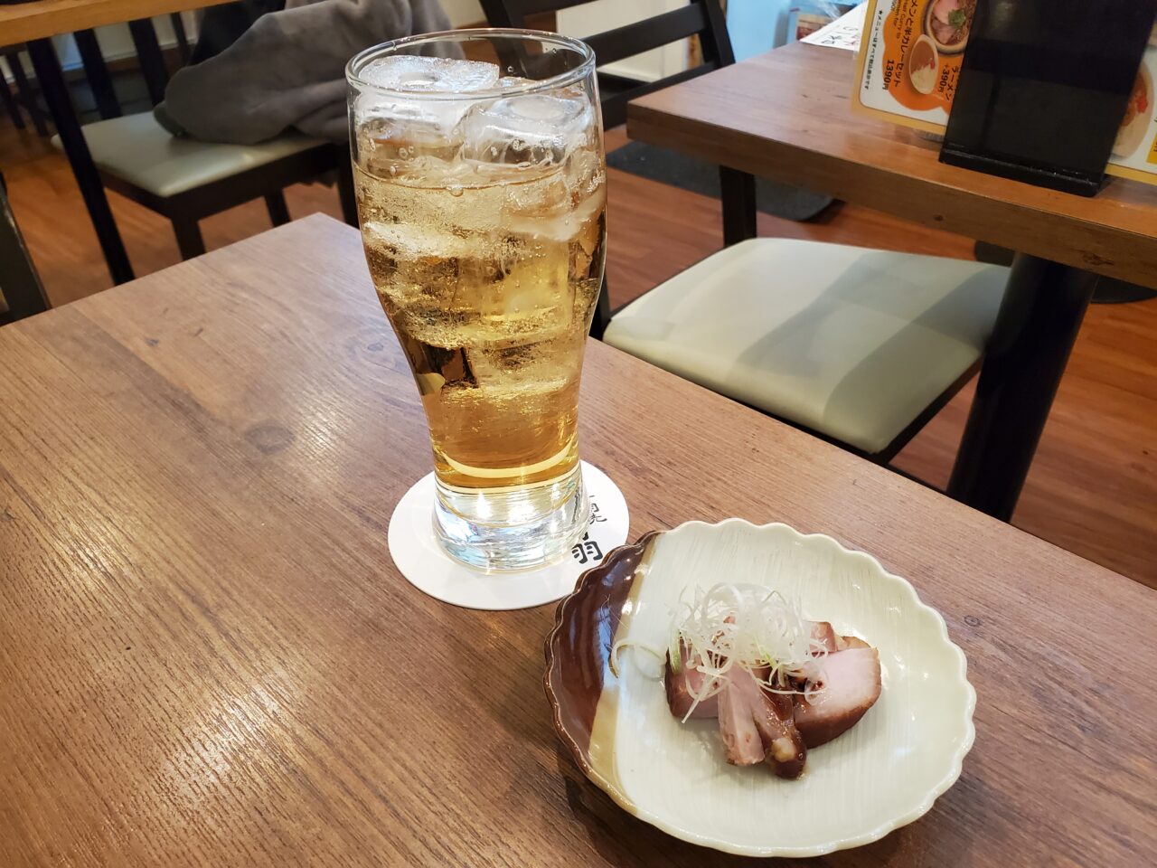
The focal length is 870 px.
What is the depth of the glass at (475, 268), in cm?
28.8
